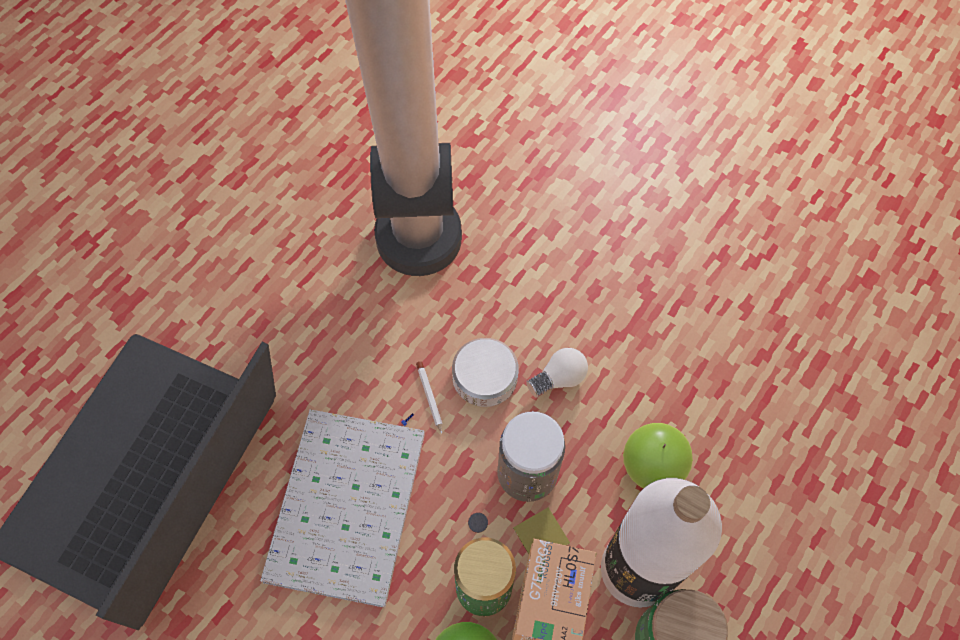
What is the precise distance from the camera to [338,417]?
1.168 meters

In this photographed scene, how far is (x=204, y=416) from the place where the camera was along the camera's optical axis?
3.840 ft

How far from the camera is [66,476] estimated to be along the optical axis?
1136mm

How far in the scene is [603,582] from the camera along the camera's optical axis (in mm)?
1096

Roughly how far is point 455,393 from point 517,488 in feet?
0.551

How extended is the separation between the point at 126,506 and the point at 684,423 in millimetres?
697

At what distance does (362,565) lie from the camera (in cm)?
108.9

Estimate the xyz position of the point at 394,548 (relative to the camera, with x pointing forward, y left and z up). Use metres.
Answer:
(1.097, 0.101, -0.270)

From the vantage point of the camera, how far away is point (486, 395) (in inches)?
45.69

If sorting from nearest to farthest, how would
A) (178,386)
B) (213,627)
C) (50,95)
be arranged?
(213,627) → (178,386) → (50,95)

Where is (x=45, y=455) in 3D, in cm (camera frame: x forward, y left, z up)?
(116.0, 54.3, -16.9)

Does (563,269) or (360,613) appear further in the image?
(563,269)

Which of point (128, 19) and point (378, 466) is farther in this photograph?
point (128, 19)

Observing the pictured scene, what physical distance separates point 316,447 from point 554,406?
0.305m

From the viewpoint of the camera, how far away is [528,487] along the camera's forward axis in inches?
42.29

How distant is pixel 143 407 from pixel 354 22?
2.050ft

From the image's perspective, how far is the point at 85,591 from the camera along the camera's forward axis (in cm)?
107.7
